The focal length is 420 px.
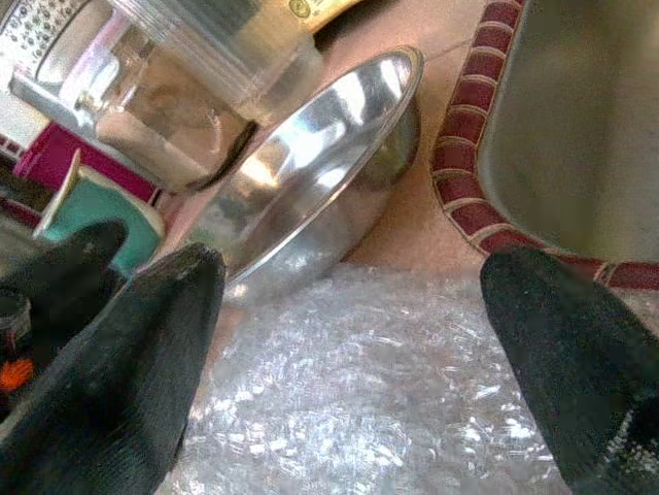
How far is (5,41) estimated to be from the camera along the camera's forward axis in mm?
323

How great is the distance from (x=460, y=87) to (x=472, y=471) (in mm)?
170

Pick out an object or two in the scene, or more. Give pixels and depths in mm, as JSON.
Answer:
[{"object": "bowl", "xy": [318, 185], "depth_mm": 237}]

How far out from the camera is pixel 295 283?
0.161 m

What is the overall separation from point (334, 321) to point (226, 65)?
11.20 inches

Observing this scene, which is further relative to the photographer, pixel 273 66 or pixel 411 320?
pixel 273 66

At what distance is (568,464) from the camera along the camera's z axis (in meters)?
0.067

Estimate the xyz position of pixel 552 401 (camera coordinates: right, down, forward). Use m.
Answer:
(0.039, 0.028, 0.071)

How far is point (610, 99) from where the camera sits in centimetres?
26.6

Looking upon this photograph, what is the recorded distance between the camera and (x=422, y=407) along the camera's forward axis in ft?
0.330

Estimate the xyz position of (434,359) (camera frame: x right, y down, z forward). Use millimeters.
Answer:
(27, 30, 105)

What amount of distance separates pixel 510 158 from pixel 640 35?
7.58 inches

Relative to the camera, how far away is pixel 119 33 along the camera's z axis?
33.3 centimetres

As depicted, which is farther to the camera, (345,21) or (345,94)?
(345,21)

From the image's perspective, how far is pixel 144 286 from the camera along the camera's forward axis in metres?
0.072

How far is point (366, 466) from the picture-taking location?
4.08 inches

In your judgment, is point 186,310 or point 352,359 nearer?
point 186,310

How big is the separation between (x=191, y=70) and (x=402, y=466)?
1.168ft
